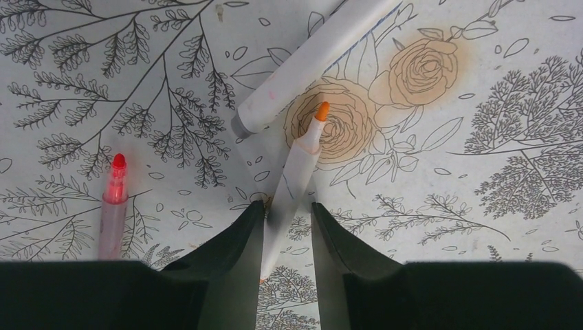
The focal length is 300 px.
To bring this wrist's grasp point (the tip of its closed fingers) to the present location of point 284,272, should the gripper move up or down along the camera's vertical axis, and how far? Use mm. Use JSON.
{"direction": "down", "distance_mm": 46}

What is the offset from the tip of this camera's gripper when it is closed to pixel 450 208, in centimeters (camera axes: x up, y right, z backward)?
(-0.2, 8.4, -0.4)

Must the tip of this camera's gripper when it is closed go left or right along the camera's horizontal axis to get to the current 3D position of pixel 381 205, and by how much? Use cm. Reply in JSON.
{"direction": "right", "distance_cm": 4.7}

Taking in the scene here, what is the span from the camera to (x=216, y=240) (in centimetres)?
9.1

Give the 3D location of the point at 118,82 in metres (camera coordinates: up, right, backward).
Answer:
(0.033, -0.068, -0.114)

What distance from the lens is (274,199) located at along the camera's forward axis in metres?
0.14

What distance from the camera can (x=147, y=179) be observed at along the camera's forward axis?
0.14 m

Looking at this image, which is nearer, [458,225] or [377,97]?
[377,97]

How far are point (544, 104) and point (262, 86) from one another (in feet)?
0.38

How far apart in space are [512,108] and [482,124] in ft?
0.04

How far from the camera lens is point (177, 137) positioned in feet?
0.42

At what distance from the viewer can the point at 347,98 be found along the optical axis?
11.9 centimetres

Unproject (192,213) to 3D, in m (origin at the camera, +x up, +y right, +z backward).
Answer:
(-0.024, -0.053, -0.154)

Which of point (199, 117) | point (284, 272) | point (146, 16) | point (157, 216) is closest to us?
point (146, 16)

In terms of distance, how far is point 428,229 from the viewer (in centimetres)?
16.2

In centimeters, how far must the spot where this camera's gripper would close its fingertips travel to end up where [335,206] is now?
2.4

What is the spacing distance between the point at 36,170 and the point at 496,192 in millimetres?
223

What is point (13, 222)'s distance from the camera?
0.16m

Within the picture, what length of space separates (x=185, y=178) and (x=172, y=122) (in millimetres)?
30

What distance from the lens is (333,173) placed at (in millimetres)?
140

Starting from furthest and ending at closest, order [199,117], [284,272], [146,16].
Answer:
[284,272] > [199,117] > [146,16]

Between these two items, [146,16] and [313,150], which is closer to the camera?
[146,16]

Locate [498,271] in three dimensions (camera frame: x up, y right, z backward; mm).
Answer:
(-12, 24, -34)

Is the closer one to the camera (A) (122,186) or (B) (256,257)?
(B) (256,257)

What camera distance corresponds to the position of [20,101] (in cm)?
11.8

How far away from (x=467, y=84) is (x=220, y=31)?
9.7 cm

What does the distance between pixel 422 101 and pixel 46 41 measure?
0.469 feet
